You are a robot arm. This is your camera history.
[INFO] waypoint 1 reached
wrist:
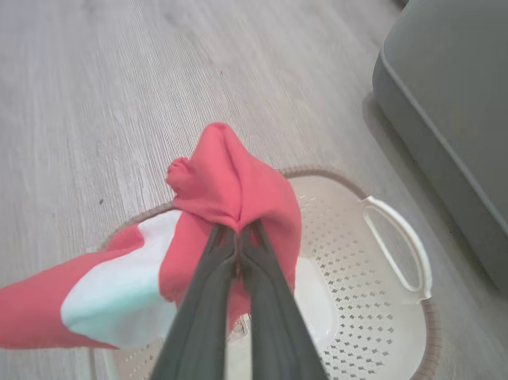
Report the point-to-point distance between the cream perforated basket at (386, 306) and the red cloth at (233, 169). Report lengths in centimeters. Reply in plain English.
Taking depth into account, the cream perforated basket at (386, 306) and the red cloth at (233, 169) are 28.8 cm apart.

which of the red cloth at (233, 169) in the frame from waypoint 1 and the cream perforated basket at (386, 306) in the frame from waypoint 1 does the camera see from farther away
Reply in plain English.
For the red cloth at (233, 169) in the frame from waypoint 1 versus the cream perforated basket at (386, 306) in the frame from waypoint 1, the deeper object is the cream perforated basket.

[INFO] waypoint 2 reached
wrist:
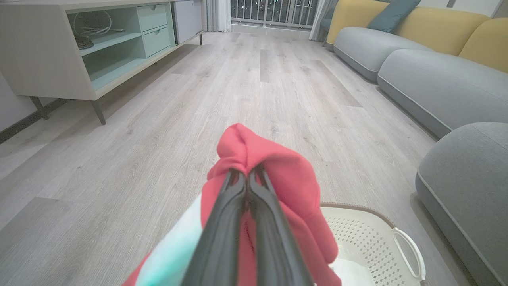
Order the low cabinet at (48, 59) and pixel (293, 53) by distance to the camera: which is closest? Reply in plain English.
The low cabinet at (48, 59) and pixel (293, 53) differ in depth, and the closer of them is the low cabinet at (48, 59).

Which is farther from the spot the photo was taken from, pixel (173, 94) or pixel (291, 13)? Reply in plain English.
Between pixel (173, 94) and pixel (291, 13), the more distant from the lens is pixel (291, 13).

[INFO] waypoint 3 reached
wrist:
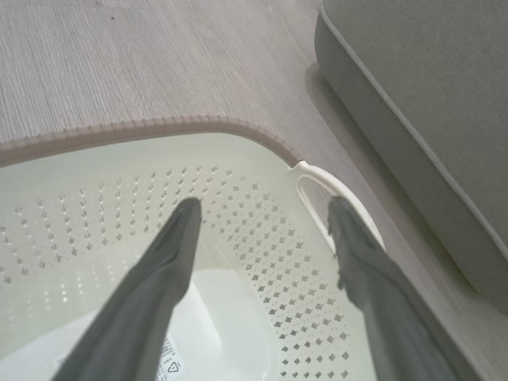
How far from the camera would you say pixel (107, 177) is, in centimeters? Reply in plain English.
The z-distance from the camera to pixel (107, 177) is 23.9 cm.

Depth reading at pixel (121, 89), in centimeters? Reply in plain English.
The camera sees pixel (121, 89) at a depth of 41.8 cm.

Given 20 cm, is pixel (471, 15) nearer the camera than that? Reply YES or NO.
NO

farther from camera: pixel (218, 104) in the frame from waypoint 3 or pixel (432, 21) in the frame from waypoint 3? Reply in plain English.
Of pixel (218, 104) in the frame from waypoint 3 and pixel (432, 21) in the frame from waypoint 3, the more distant from the viewpoint is pixel (218, 104) in the frame from waypoint 3.

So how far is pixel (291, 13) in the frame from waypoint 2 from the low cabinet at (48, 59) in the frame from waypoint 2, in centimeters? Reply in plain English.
Measured in 3D, the distance from pixel (291, 13) in the frame from waypoint 2 to the low cabinet at (48, 59) in the frame from waypoint 2 is 393.1 cm.

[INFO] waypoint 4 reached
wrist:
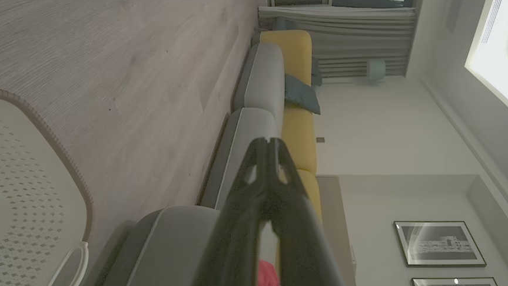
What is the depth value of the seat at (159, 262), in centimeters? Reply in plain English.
The seat at (159, 262) lies at roughly 73.1 cm from the camera.

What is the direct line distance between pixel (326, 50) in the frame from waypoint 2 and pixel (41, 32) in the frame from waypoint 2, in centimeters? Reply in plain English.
The vector from pixel (326, 50) in the frame from waypoint 2 to pixel (41, 32) in the frame from waypoint 2 has a length of 307.3 cm.

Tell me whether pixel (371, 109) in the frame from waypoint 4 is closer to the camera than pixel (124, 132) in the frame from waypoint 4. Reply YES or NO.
NO

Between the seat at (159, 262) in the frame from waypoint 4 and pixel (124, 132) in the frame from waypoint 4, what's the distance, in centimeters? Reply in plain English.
The 3D distance between the seat at (159, 262) in the frame from waypoint 4 and pixel (124, 132) in the frame from waypoint 4 comes to 38.0 cm.

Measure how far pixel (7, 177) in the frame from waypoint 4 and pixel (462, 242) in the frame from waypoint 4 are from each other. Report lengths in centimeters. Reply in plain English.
Straight-line distance, pixel (7, 177) in the frame from waypoint 4 to pixel (462, 242) in the frame from waypoint 4: 324.2 cm.

